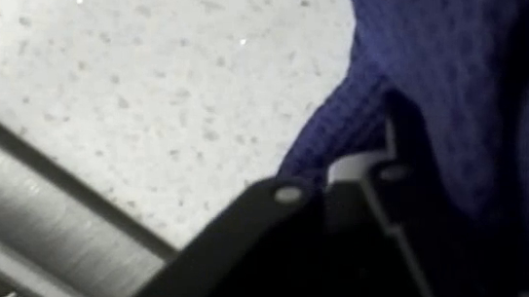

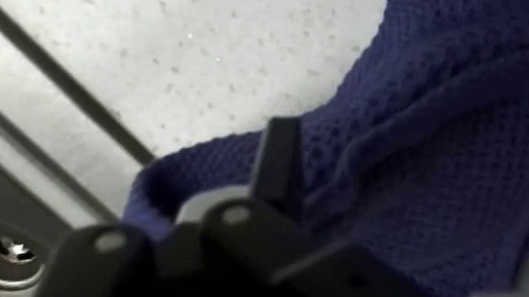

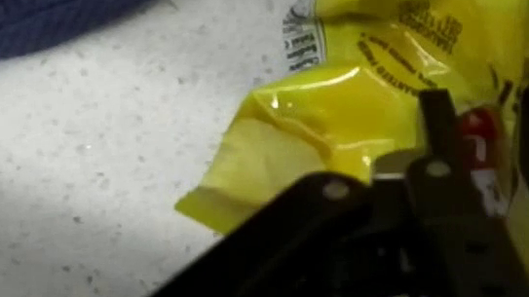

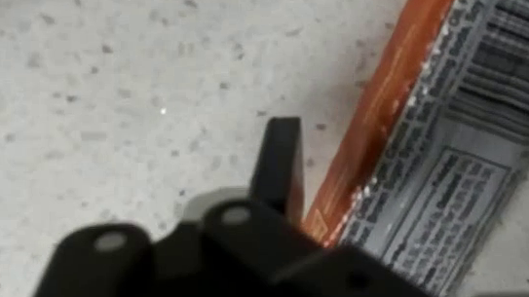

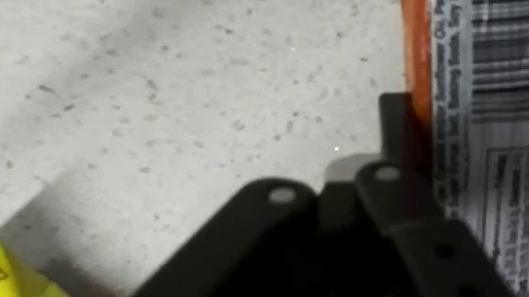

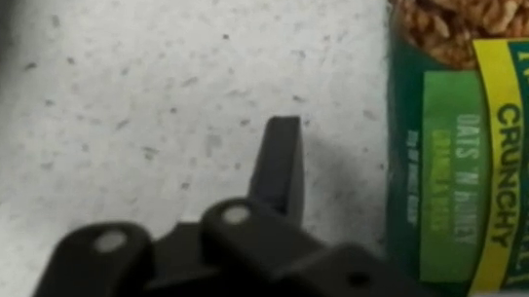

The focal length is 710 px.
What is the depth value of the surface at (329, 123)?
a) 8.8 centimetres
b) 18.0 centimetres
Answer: b) 18.0 centimetres
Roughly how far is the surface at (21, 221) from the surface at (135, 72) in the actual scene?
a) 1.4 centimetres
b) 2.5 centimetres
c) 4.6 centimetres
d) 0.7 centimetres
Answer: c) 4.6 centimetres
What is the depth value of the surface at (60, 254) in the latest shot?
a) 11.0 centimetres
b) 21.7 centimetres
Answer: a) 11.0 centimetres
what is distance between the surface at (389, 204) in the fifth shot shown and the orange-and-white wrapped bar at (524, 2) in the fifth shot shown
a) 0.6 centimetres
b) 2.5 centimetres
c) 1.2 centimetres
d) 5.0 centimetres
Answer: d) 5.0 centimetres
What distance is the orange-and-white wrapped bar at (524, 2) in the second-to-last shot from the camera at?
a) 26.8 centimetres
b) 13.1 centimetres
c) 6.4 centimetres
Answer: b) 13.1 centimetres
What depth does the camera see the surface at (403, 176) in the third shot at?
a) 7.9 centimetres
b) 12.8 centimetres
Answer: b) 12.8 centimetres
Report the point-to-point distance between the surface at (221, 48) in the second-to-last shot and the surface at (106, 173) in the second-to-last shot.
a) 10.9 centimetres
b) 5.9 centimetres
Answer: b) 5.9 centimetres
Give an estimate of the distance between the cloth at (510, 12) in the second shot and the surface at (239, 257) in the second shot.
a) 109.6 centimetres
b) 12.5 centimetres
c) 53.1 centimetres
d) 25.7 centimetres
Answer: b) 12.5 centimetres
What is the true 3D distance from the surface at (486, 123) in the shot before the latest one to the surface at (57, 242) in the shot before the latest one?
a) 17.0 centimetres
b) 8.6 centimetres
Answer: a) 17.0 centimetres
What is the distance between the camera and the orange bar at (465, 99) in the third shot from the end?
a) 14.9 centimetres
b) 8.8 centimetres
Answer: a) 14.9 centimetres
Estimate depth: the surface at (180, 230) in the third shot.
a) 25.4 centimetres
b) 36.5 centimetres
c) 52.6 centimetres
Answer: a) 25.4 centimetres
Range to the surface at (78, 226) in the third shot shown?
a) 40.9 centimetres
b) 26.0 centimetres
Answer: b) 26.0 centimetres
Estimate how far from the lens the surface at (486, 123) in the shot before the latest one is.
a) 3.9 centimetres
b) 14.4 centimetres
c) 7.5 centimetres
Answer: b) 14.4 centimetres
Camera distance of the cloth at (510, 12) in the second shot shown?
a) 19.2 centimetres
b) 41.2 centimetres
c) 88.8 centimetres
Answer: a) 19.2 centimetres
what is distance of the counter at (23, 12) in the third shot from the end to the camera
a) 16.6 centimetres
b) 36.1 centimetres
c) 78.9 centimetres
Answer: a) 16.6 centimetres
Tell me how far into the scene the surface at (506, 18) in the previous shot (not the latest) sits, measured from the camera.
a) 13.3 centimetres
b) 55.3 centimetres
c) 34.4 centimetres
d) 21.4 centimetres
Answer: a) 13.3 centimetres
